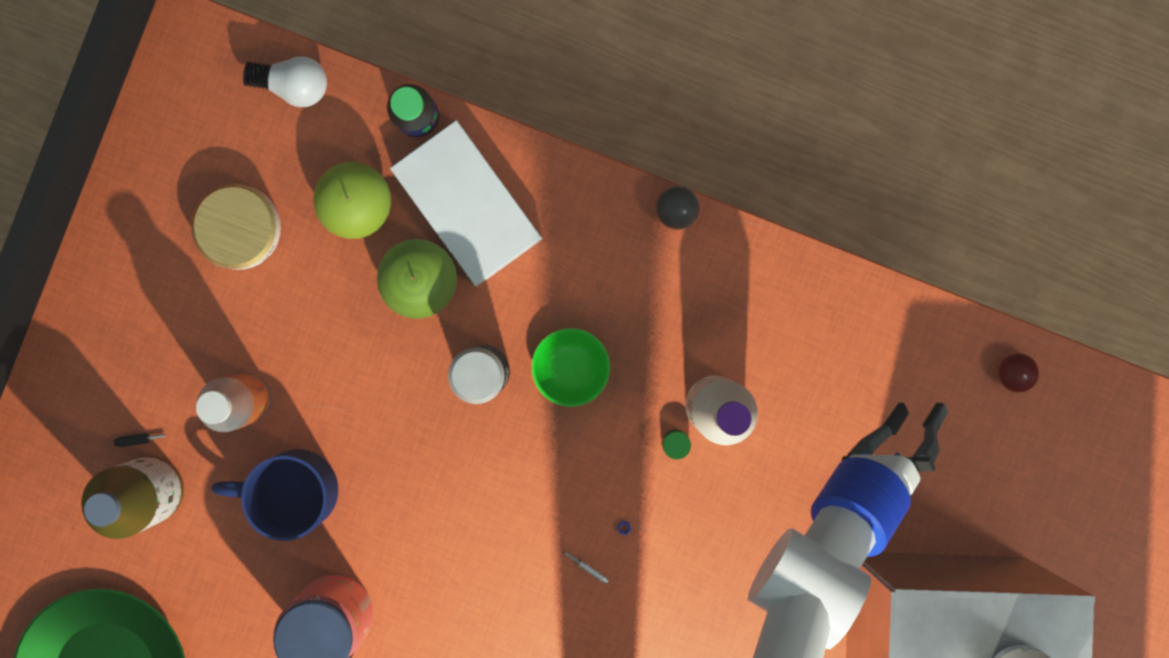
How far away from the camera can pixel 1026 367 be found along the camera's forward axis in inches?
68.01

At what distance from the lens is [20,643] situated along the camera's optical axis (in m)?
1.744

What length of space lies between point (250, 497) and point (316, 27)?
1.119 meters

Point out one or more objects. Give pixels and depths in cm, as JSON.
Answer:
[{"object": "box", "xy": [466, 203], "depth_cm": 172.9}, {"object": "bottle", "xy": [413, 111], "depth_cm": 165.7}]

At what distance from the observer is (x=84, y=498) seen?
64.18 inches

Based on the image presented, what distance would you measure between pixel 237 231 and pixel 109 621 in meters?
0.419

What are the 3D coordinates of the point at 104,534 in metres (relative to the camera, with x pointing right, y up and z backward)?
(-0.451, -0.193, -1.633)

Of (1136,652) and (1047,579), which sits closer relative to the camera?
(1047,579)

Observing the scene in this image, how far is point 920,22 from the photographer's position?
8.662ft

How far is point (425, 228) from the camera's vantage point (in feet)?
5.789

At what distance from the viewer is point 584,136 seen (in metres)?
2.642

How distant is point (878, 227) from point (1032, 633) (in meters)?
1.195

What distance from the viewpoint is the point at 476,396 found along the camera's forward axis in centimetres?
163.2

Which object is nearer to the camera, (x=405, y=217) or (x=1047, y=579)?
(x=1047, y=579)

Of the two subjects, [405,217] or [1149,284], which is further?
[1149,284]

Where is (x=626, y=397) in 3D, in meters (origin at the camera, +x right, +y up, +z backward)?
(0.043, -0.069, -1.766)

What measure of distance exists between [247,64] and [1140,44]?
1.502 metres

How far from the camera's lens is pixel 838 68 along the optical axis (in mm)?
2641
